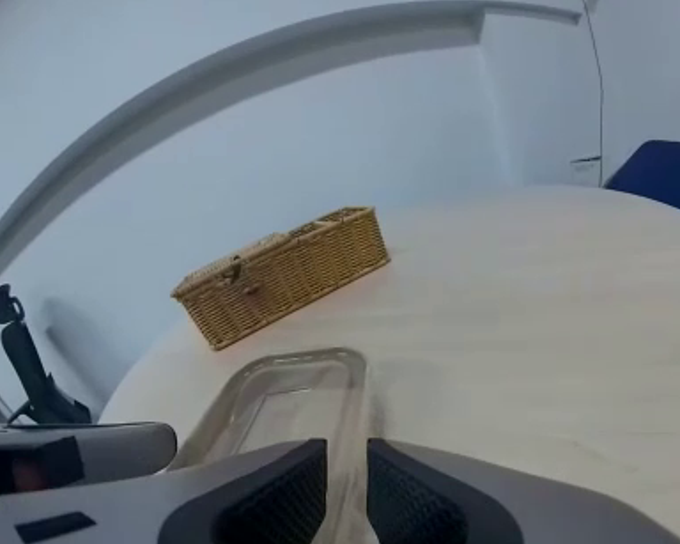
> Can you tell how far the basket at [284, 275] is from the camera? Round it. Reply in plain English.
From where the picture was taken, the basket at [284, 275] is about 35 centimeters away.
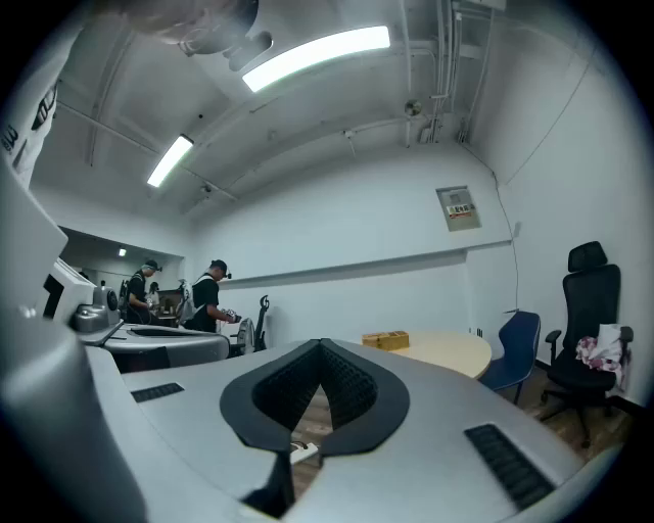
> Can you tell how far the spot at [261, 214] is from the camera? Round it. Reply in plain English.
From where the picture was taken, the spot at [261, 214] is about 235 centimeters away.
